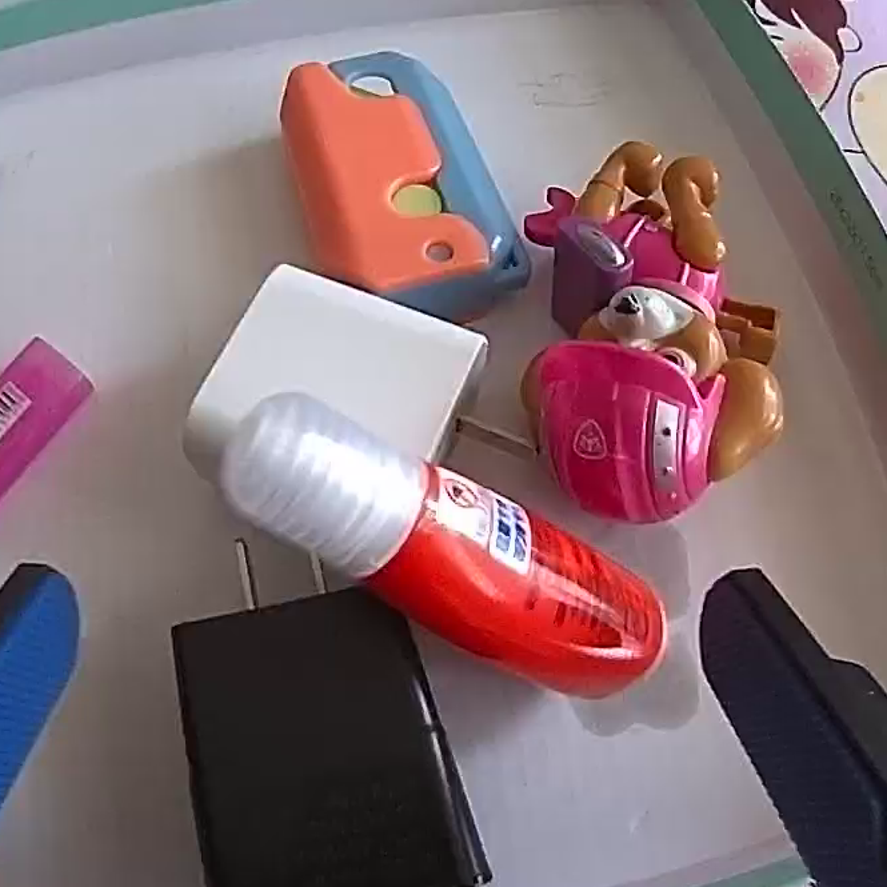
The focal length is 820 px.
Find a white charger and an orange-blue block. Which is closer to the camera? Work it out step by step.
White charger: at (334, 362), depth ≈ 14.2 cm
Orange-blue block: at (395, 182), depth ≈ 17.0 cm
Depths: 14.2 < 17.0
Closer to the camera: white charger
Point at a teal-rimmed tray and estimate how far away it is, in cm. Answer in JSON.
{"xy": [834, 490], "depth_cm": 15.0}
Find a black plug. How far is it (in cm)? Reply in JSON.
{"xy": [319, 759], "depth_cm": 10.9}
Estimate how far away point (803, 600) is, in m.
0.140
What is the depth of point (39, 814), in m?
0.127
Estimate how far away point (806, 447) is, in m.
0.155
